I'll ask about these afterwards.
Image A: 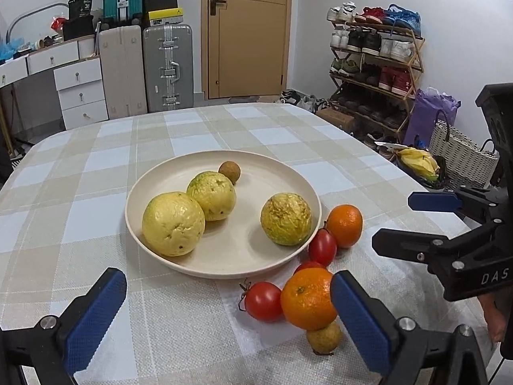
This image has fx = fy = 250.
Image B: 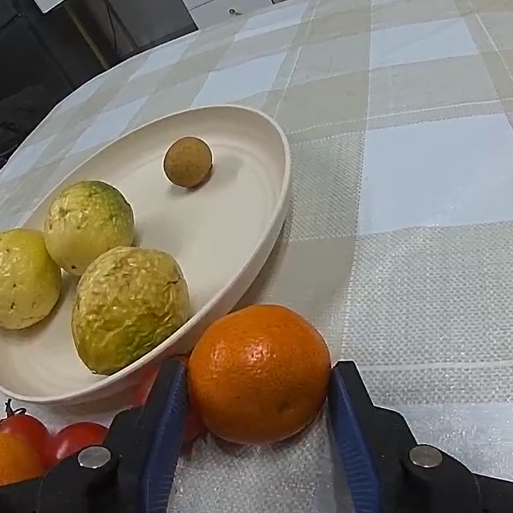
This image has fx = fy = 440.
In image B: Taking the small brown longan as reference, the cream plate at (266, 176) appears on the right side in the photo.
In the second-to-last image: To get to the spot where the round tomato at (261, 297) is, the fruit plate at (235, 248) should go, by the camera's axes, 0.8 inches right, 1.0 inches down and 2.7 inches back.
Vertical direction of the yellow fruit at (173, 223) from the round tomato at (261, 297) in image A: up
